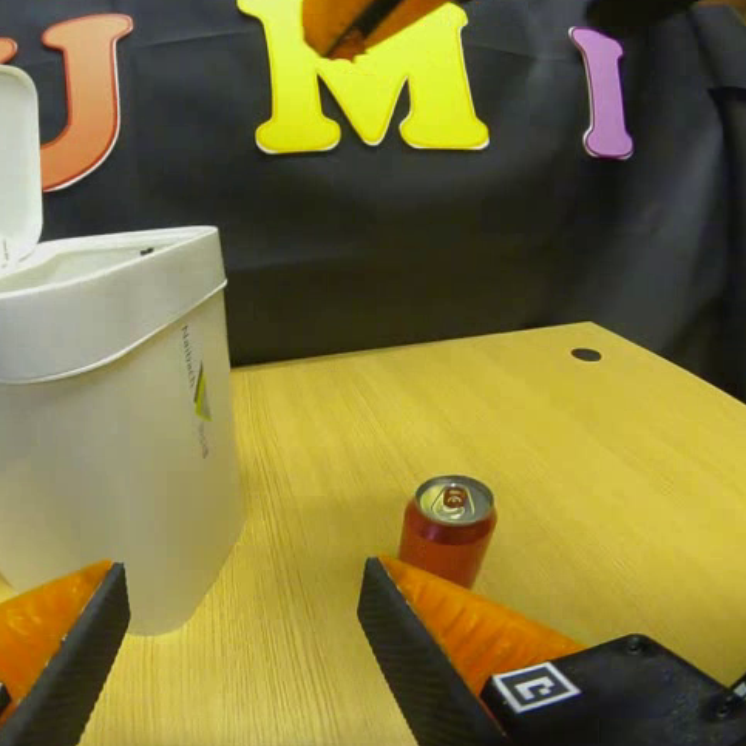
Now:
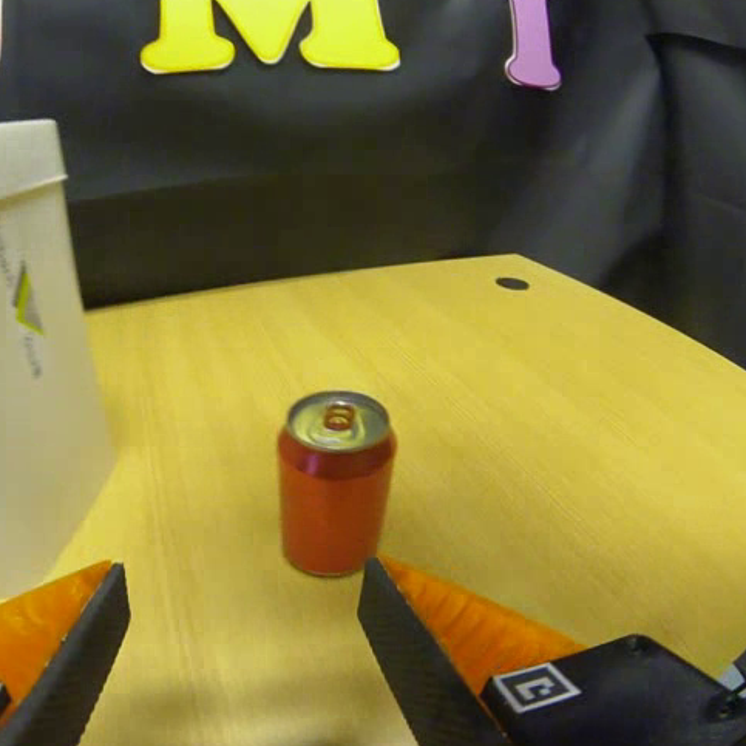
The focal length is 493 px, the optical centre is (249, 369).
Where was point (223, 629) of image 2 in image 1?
[342, 660]
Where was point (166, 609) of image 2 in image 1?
[295, 644]
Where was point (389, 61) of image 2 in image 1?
[480, 140]
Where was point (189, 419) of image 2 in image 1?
[305, 481]
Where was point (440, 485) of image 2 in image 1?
[519, 544]
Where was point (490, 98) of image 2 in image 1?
[570, 171]
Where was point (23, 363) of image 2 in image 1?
[194, 444]
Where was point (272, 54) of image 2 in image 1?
[375, 136]
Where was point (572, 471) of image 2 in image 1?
[626, 532]
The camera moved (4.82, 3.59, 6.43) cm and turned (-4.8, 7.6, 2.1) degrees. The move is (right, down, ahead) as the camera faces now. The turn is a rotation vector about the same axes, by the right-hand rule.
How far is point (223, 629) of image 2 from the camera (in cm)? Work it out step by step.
Same point in image 1: (342, 660)
Lens distortion: too large to triangulate
Estimated depth ≈ 24.4 cm
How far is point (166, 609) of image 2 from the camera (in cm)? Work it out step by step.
Same point in image 1: (295, 644)
Lens distortion: too large to triangulate
Estimated depth ≈ 25.8 cm
